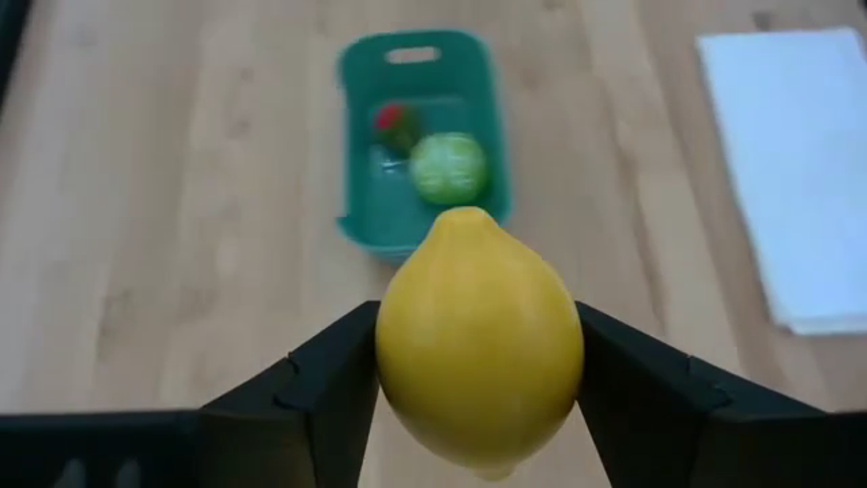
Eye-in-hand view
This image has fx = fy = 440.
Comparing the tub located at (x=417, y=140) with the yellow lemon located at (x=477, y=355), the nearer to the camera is the yellow lemon.
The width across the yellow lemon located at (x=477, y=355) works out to five centimetres.
